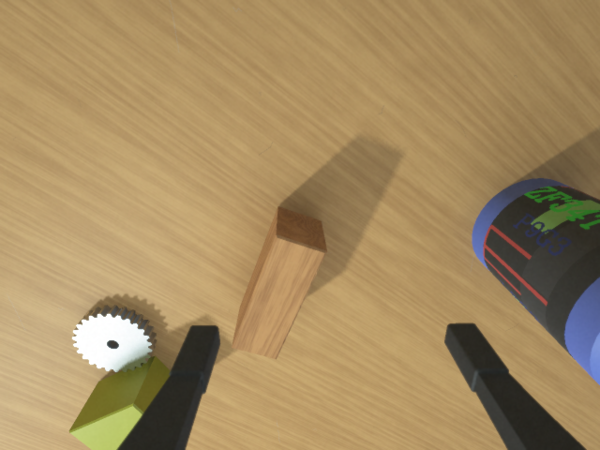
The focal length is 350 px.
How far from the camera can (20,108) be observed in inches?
7.46

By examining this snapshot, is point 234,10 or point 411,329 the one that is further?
point 411,329

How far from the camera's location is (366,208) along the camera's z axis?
0.723ft

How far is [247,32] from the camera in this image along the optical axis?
17.7cm

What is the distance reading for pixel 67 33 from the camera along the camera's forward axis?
6.89 inches

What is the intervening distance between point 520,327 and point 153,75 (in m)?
0.305

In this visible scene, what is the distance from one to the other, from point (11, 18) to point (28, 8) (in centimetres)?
1.0

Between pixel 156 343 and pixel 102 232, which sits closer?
pixel 102 232

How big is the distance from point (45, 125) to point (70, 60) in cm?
4.0

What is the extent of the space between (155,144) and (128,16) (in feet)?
0.209

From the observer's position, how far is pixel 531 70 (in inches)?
7.43

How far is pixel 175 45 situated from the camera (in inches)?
7.04

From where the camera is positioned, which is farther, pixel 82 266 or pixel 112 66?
pixel 82 266

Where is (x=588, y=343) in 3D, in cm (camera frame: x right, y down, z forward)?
(11.7, 4.8, 14.1)

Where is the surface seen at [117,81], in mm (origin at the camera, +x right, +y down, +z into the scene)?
(-97, -77, 185)

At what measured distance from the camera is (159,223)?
0.221m

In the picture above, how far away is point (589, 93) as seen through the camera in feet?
0.638

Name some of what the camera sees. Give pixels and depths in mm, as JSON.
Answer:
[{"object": "block", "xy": [279, 282], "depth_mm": 193}, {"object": "gear", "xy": [114, 338], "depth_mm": 247}]
